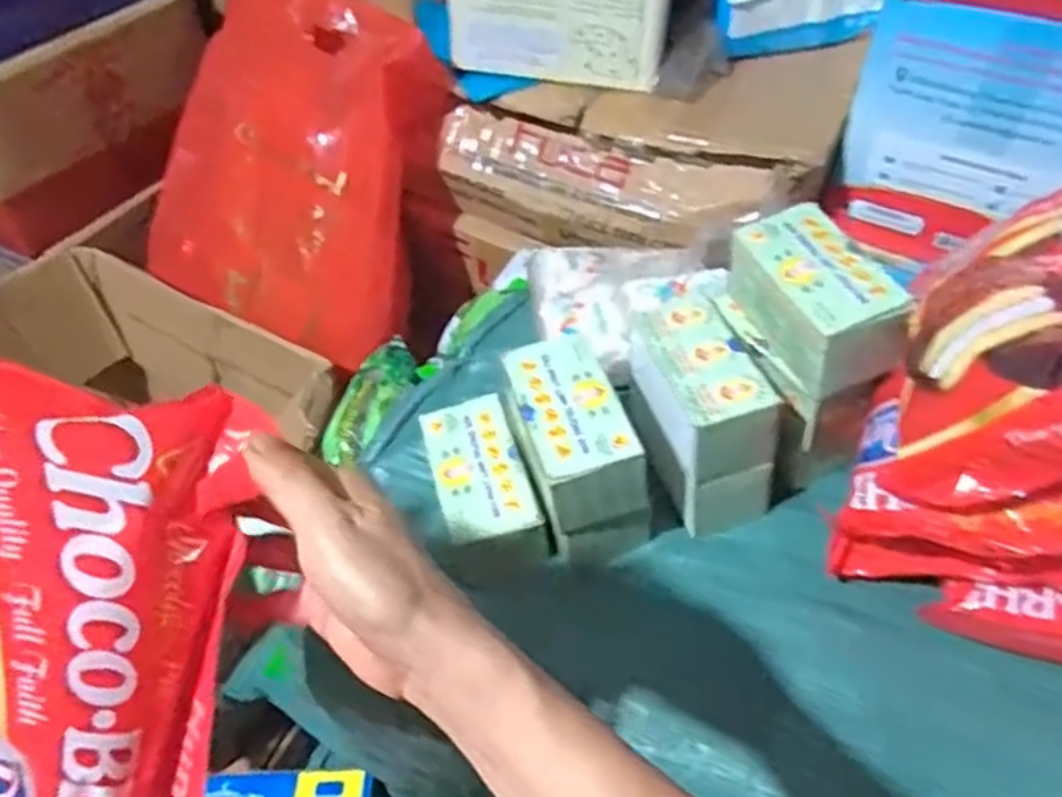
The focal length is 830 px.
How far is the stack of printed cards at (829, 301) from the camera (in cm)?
65.2
